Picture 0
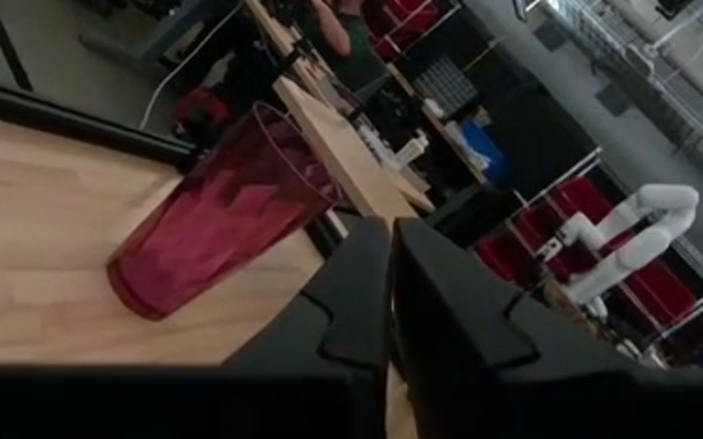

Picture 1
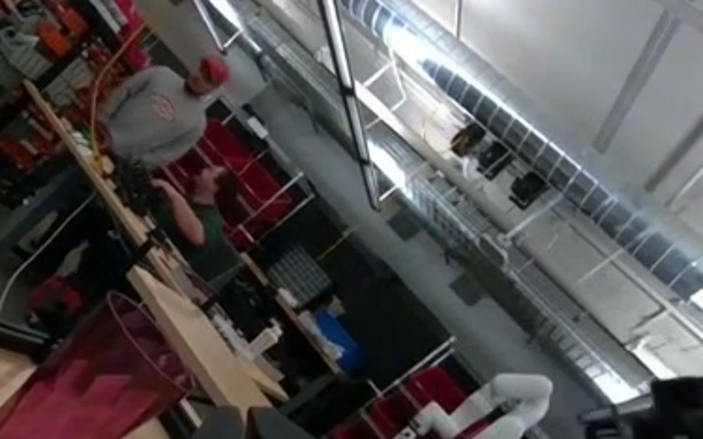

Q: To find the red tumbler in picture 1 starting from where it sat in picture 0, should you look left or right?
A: left
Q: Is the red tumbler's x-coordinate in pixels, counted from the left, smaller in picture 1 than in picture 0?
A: yes
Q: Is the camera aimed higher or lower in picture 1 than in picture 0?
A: higher
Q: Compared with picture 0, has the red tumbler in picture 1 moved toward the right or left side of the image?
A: left
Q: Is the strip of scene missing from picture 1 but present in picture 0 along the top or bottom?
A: bottom
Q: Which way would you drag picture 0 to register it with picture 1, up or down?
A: down
